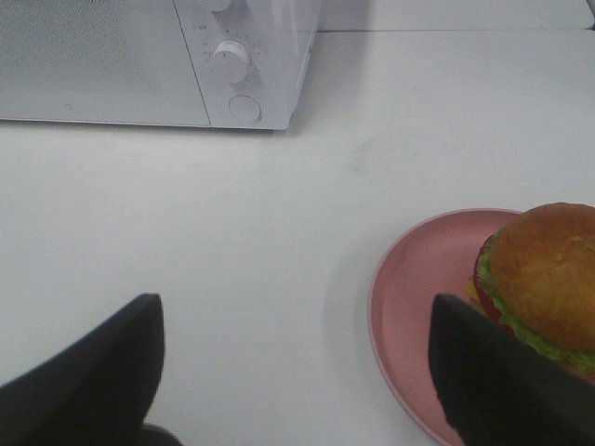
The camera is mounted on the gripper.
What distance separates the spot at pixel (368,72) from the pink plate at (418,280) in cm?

Estimated: 32.6 cm.

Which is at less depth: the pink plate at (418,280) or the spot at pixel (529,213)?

the spot at pixel (529,213)

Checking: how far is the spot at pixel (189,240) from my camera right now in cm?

Roughly 45.1 cm from the viewpoint.

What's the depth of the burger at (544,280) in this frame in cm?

Around 29.0 cm.

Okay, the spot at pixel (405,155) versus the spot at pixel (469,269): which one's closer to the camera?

The spot at pixel (469,269) is nearer the lens.

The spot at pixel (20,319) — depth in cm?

Depth: 40.9 cm.

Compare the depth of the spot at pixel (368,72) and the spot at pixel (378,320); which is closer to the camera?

It's the spot at pixel (378,320).

